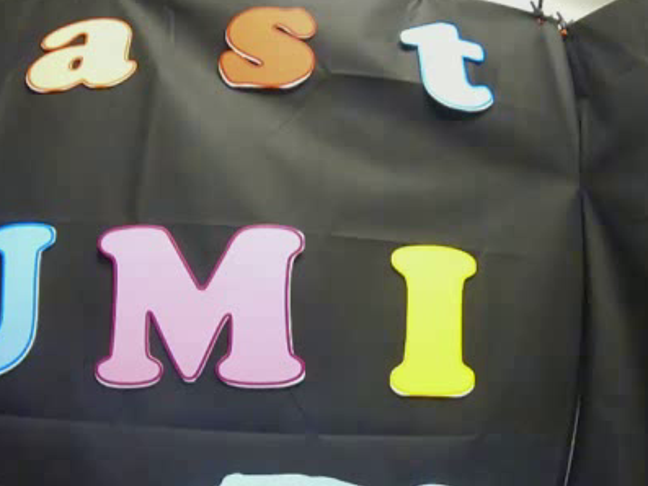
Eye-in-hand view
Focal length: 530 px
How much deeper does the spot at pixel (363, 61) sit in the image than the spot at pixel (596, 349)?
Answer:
16.4 cm.
